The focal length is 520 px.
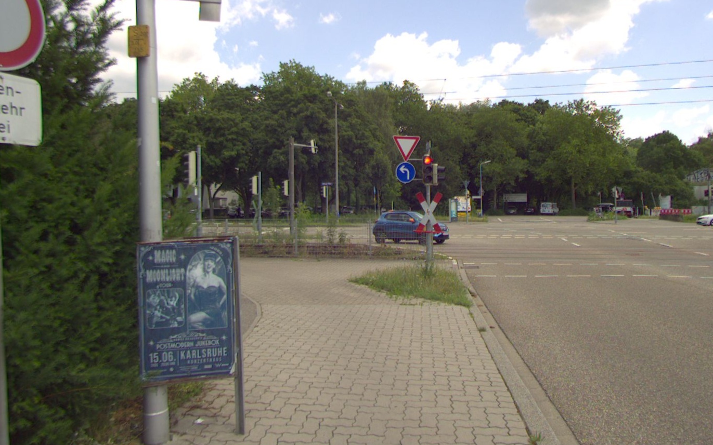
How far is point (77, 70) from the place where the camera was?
3.26m

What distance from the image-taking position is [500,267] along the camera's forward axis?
14022 mm

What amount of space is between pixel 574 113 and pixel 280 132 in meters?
47.8

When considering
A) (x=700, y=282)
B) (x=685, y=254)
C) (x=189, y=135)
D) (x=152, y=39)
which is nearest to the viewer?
(x=152, y=39)

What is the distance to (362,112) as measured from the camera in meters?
58.7

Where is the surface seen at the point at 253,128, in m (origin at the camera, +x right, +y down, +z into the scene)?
(-11.52, -10.12, 57.17)

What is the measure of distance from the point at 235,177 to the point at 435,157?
27178mm

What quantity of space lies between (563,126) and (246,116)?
158 ft

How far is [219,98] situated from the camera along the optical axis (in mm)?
59608

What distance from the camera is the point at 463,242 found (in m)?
23.8

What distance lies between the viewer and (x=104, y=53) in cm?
346

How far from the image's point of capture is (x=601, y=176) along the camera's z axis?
3123 inches

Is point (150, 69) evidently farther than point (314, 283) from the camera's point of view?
No

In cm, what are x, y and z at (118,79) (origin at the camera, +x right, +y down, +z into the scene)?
(-176, -101, 377)

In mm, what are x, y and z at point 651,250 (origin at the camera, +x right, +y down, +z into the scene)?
(10470, 952, 18313)

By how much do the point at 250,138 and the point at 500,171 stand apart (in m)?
39.5

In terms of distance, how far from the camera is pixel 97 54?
3.43 meters

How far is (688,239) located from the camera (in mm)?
23262

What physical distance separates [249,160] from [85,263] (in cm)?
6009

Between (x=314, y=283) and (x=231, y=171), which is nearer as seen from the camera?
(x=314, y=283)

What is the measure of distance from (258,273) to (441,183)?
58086 millimetres

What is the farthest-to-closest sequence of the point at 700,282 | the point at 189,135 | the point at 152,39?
the point at 189,135 → the point at 700,282 → the point at 152,39

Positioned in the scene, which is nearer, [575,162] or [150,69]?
[150,69]
